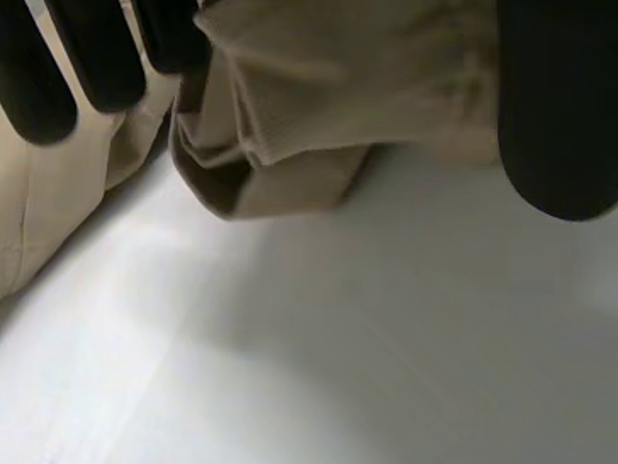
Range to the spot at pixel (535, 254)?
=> approx. 0.146 meters
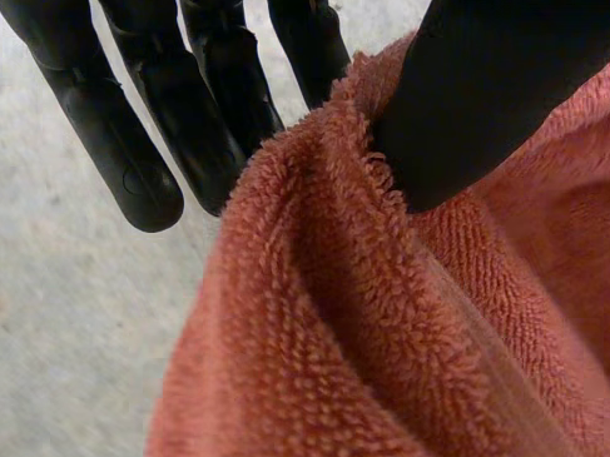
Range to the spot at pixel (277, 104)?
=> approx. 0.718 meters
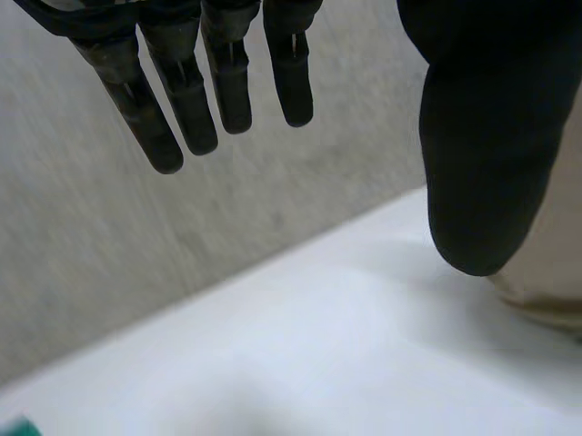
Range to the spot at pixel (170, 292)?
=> approx. 0.646 meters
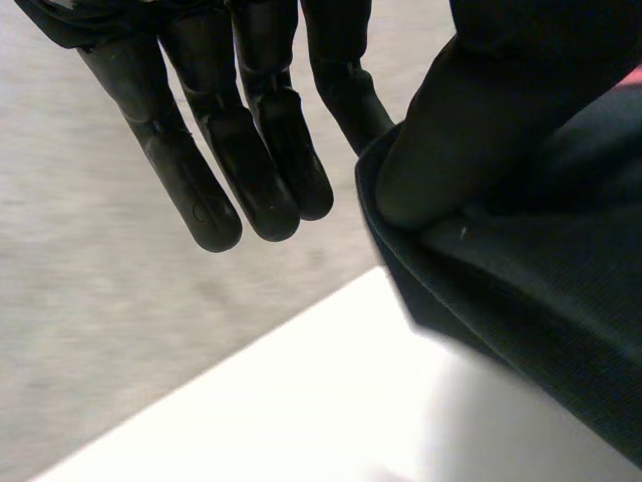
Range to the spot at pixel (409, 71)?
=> approx. 0.830 meters
